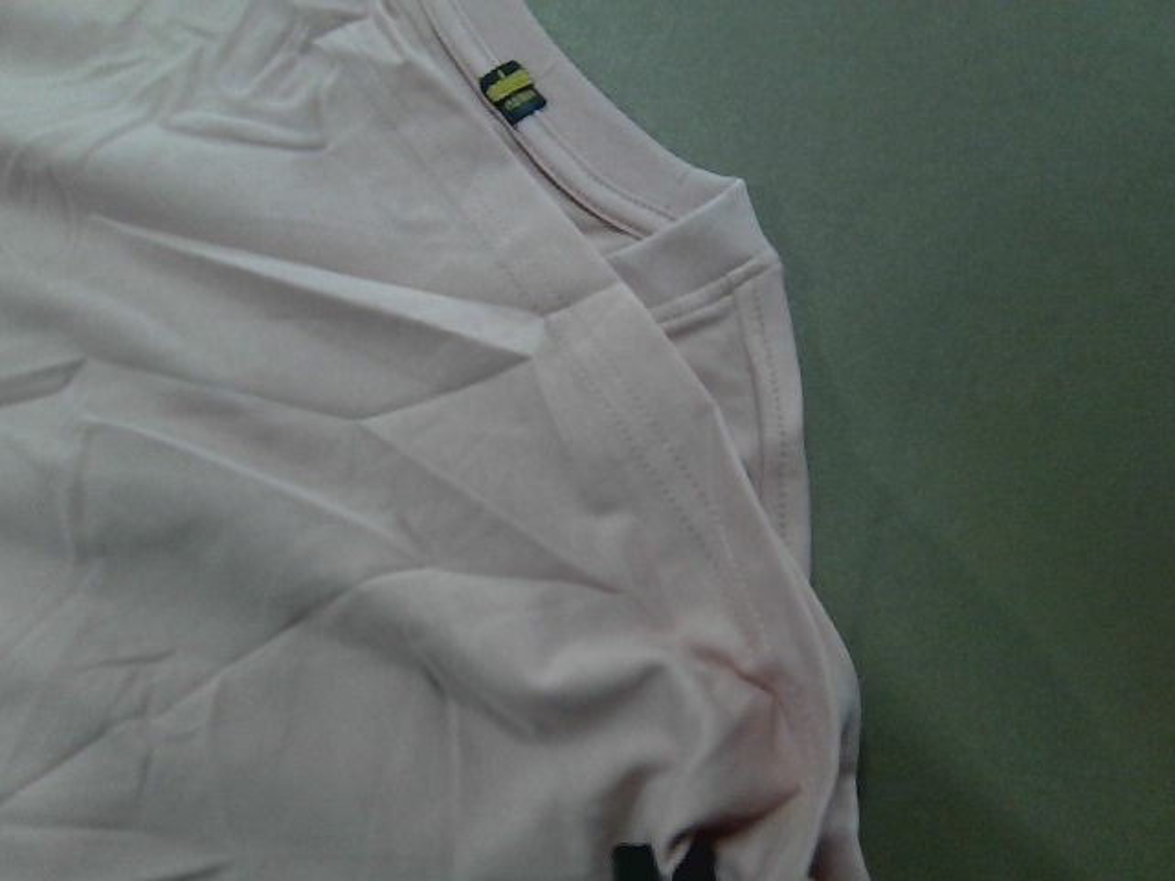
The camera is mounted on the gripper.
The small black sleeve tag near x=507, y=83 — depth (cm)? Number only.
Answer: 24.8
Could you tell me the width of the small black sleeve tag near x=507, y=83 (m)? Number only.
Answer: 0.013
